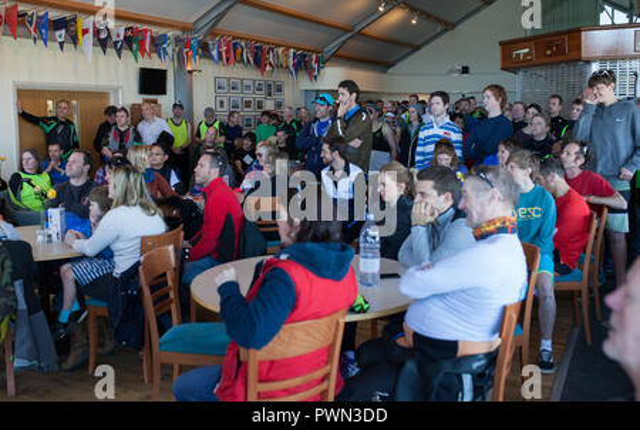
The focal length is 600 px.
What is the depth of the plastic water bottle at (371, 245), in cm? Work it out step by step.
Edge pixels: (369, 214), (369, 286)
Real size parallel to the image plane ≈ 36.4 cm
Size in pixels = 286 - 214 = 72 px
Depth = focal length * real size / size in pixels = 600 * 36.4 / 72 = 303.3 cm
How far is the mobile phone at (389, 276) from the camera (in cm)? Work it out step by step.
Edge pixels: (380, 276), (400, 275)
Real size parallel to the image plane ≈ 10.7 cm
Size in pixels = sqrt((400 - 380)^2 + (276 - 275)^2) = 20 px
Depth = focal length * real size / size in pixels = 600 * 10.7 / 20 = 321.0 cm
